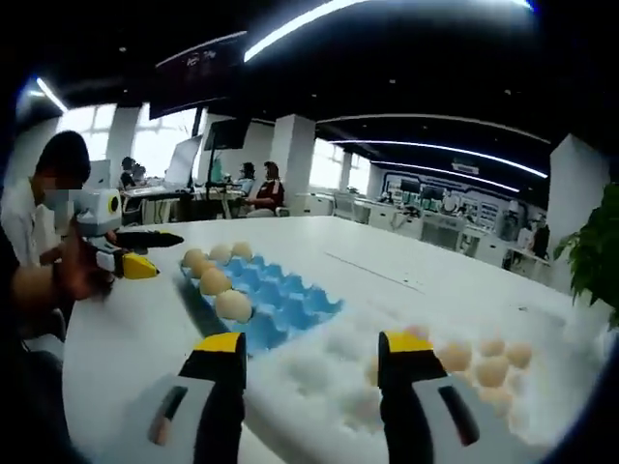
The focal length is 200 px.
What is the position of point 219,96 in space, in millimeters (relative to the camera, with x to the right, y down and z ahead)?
(-387, -593, 620)

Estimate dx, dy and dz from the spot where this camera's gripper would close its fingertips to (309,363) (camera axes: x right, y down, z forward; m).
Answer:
(-0.014, 0.046, 0.017)

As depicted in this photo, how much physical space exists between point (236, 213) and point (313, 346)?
238.7 centimetres

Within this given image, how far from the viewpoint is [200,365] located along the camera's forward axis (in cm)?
6.6

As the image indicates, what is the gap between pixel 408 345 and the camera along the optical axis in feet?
0.28

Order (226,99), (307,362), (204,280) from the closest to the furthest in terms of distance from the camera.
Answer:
(307,362), (204,280), (226,99)

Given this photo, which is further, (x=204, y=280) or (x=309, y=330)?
(x=204, y=280)

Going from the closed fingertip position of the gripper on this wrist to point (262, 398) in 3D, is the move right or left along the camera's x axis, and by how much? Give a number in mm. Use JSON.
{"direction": "left", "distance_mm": 46}

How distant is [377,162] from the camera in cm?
590.2

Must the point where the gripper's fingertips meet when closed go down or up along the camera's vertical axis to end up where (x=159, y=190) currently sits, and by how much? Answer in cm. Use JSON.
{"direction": "up", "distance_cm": 26.1}

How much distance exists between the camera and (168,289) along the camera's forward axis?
25.3 centimetres

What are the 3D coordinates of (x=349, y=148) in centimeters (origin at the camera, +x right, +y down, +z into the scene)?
(111.7, -278.4, 570.1)

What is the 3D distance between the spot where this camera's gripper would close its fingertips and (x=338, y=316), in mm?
96

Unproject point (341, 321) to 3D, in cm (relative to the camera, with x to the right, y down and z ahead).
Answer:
(3.2, 8.9, 20.9)

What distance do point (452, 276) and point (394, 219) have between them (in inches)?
88.67

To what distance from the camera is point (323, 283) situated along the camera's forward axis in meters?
0.37

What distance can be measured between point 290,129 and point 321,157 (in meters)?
1.77

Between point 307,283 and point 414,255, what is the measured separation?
0.46m

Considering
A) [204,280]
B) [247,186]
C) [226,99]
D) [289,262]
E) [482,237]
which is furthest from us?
[247,186]

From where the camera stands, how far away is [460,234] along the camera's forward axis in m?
1.50

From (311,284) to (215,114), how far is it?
16.524 feet

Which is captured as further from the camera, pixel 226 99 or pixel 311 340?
pixel 226 99

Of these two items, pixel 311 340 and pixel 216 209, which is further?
pixel 216 209

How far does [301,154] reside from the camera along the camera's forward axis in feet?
14.40

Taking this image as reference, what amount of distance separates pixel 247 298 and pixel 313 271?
22.9 cm

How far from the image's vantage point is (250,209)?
253.2 centimetres

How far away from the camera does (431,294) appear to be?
36.8 centimetres
